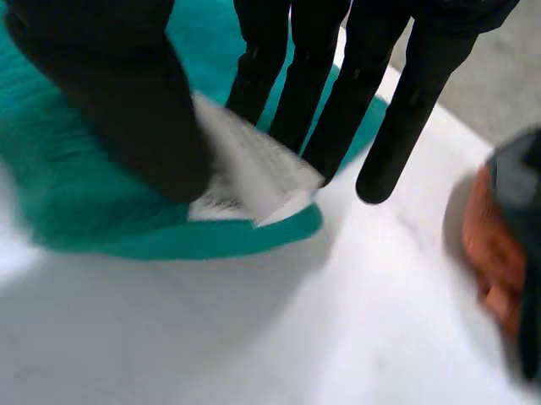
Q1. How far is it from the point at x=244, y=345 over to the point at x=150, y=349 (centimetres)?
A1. Approximately 3.6cm

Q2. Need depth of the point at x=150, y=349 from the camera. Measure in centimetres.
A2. Approximately 11.3cm

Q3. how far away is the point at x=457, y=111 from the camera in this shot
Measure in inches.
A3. Approximately 21.0in

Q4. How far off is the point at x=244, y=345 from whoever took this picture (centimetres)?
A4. Approximately 12.9cm

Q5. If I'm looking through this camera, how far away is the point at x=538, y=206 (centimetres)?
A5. Approximately 20.1cm

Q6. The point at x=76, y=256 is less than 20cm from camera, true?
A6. Yes

